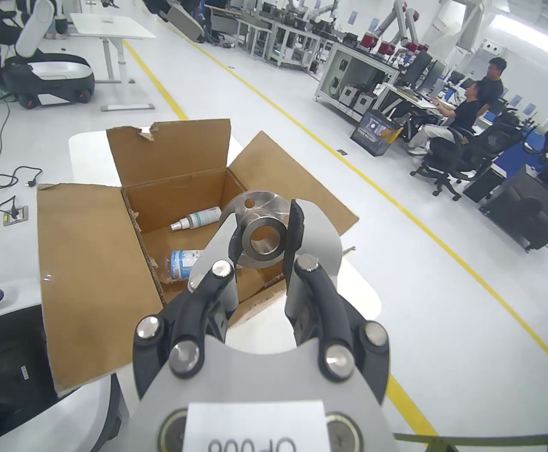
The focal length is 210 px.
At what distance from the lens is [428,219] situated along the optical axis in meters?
2.02

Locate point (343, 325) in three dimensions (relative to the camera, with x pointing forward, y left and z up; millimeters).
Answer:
(65, -26, -34)

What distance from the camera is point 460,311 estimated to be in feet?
4.51

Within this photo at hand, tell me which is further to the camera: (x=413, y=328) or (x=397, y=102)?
(x=397, y=102)

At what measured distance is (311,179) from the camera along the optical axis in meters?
0.41

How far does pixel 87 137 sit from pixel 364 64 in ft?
12.69

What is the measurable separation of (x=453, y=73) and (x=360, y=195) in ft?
14.62

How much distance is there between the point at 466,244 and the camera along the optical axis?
6.326ft

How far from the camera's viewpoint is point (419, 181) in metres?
2.54

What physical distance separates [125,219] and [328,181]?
190.0cm

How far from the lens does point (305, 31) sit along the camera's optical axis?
169.53 inches

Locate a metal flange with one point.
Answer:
[262,240]

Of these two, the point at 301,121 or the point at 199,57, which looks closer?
the point at 301,121

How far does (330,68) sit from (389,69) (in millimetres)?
934

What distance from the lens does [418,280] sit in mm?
1469

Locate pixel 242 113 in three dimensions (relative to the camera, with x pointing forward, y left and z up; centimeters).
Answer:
(251.1, 26.8, 133.2)

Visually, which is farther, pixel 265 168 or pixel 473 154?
pixel 473 154

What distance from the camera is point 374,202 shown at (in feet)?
6.46
